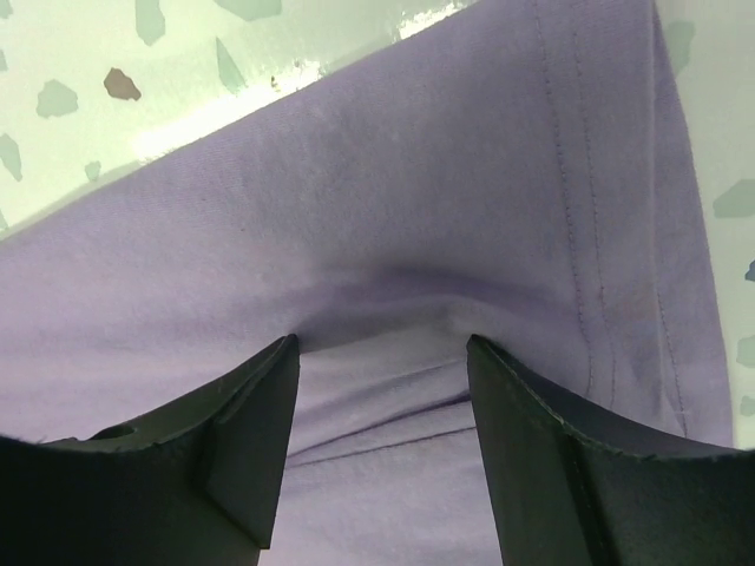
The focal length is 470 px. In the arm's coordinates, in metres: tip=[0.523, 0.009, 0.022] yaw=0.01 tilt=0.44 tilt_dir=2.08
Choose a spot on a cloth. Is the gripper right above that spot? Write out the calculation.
Cloth: pixel (486, 179)
Spot straight below the gripper: (385, 339)
Error right in the image: about 0.028 m
Error up in the image: about 0.055 m
Image right, in the arm's axes = (cos(yaw), sin(yaw)) = (cos(0.01), sin(0.01)) = (1.000, 0.010)
Image up, in the arm's axes = (-sin(yaw), cos(yaw)) = (-0.010, 1.000)
Move = error right * image right + error up * image up = 0.028 * (1.000, 0.010) + 0.055 * (-0.010, 1.000) = (0.027, 0.055) m
New position = tip + move = (0.523, 0.009) + (0.027, 0.055) = (0.550, 0.064) m
Distance to move = sqrt(0.027^2 + 0.055^2) = 0.061 m
Lined up (within 0.02 m)? 0.061 >= 0.02, so no
